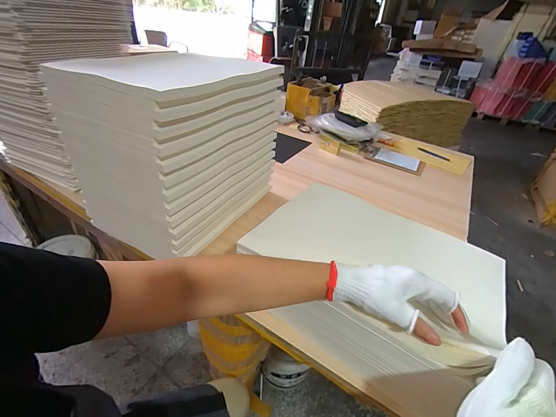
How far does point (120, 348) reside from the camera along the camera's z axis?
3.914 feet

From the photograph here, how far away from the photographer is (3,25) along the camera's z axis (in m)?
0.555

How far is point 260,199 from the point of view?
0.777 m

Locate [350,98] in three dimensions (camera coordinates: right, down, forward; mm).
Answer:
(613, -926, 2331)

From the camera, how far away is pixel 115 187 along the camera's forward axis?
0.517m

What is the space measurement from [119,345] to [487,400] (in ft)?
4.445

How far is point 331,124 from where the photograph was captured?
1147 mm

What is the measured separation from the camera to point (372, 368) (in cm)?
40.0

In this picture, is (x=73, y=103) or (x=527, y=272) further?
(x=527, y=272)

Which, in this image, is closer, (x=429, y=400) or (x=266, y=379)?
(x=429, y=400)

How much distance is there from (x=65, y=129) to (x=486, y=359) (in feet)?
2.350

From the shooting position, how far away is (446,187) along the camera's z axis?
3.041ft

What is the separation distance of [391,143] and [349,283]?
1031 mm

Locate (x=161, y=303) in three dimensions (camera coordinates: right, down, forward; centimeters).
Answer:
(-13.4, 10.9, 31.8)

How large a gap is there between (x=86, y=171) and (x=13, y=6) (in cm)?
35.0

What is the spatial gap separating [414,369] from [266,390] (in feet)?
3.145

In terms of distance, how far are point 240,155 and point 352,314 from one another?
396mm

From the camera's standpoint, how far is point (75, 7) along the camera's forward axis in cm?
58.8

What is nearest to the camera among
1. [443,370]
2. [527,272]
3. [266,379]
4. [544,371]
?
[544,371]

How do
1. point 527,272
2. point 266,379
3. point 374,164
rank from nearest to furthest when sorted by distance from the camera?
point 374,164 < point 266,379 < point 527,272

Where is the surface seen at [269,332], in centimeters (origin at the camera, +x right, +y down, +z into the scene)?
(-1.5, 21.4, 47.8)

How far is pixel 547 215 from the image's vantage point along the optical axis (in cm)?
206.8
